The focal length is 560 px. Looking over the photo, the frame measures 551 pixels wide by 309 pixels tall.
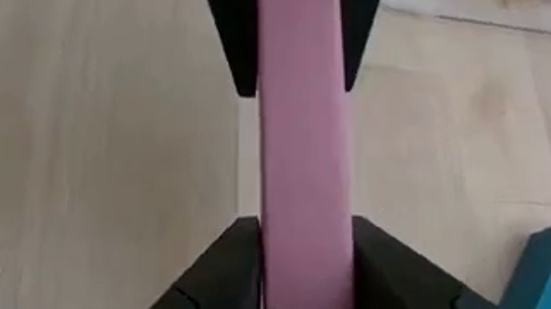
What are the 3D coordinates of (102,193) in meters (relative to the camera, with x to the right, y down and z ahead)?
(-0.059, 0.013, 0.187)

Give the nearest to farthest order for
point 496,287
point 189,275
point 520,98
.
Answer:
point 189,275
point 496,287
point 520,98

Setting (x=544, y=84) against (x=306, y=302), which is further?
(x=544, y=84)

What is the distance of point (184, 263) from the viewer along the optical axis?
0.186 m

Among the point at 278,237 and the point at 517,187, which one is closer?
the point at 278,237

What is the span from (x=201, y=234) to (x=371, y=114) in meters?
0.087

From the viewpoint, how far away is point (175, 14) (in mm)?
223

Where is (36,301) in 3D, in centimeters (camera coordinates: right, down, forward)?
(-7.3, 4.5, 16.8)

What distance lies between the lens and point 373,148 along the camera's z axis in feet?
0.735

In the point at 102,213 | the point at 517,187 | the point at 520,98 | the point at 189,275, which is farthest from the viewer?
the point at 520,98

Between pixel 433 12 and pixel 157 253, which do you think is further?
pixel 433 12

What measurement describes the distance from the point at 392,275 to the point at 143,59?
157mm

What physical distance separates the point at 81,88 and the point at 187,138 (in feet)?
0.141

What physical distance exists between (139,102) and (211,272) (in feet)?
0.447

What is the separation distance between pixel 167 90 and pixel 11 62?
5.7cm

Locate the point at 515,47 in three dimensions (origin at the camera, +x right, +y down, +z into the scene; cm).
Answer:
(11.4, -5.1, 26.9)

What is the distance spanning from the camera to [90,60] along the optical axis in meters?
0.205

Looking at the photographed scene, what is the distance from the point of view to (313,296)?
0.089 meters

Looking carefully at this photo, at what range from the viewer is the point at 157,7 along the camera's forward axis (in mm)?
222

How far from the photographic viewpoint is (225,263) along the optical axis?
0.082 metres

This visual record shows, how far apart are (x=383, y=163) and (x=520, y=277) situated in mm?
65

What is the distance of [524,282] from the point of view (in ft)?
0.684

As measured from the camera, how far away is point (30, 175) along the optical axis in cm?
18.2
